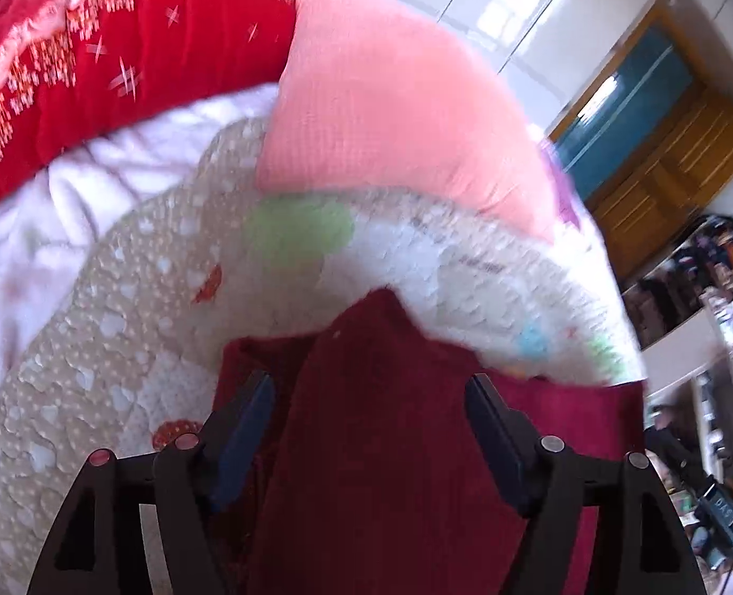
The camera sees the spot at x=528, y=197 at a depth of 32.2 centimetres.
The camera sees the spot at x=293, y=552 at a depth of 9.6 centimetres.
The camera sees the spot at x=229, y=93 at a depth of 29.7 centimetres.
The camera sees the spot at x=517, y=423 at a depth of 7.8 centimetres.
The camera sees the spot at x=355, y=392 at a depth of 14.5 centimetres.
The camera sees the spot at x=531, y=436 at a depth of 7.3 centimetres.
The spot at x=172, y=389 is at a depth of 14.0 centimetres.
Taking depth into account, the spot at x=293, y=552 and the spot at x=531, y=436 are 9.8 centimetres apart.
